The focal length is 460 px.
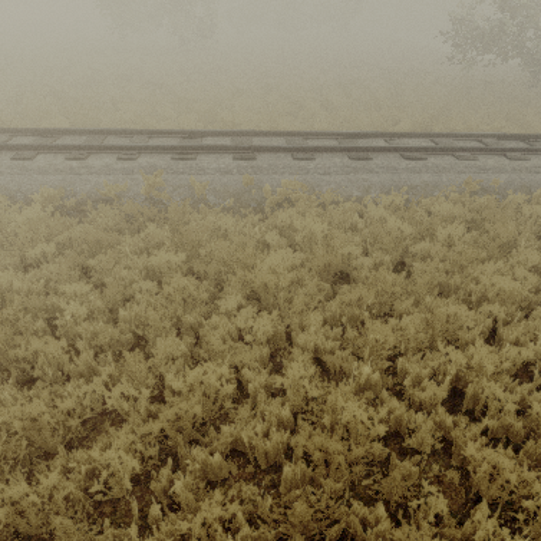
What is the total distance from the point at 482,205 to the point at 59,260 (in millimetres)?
7896

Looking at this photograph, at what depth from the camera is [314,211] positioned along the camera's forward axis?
825 centimetres

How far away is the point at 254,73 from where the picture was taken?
26.8 m

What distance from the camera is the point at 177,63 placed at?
28442mm

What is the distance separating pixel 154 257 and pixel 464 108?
17.6 metres

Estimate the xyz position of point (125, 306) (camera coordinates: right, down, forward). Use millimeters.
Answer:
(-2009, 550, 6789)

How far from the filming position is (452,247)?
7861 millimetres

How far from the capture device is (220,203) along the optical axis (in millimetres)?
9910

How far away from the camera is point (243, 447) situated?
14.7 feet

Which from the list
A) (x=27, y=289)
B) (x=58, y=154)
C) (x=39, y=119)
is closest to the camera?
(x=27, y=289)

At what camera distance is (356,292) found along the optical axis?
20.2 feet

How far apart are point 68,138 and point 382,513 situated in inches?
483

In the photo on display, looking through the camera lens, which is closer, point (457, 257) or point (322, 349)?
point (322, 349)

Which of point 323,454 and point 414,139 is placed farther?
point 414,139

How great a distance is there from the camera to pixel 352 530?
3.55m

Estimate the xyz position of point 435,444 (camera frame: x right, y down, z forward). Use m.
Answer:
(1.74, 1.83, 4.47)

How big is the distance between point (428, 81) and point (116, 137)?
1916 cm

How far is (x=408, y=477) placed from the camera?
4.07 metres

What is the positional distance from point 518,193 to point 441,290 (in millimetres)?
4050

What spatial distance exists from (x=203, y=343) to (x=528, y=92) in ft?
81.4

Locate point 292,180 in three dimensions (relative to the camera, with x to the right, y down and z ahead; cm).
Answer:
(54, -194, 1054)

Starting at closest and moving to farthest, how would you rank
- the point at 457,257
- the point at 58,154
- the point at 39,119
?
1. the point at 457,257
2. the point at 58,154
3. the point at 39,119

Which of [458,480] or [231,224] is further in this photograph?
[231,224]
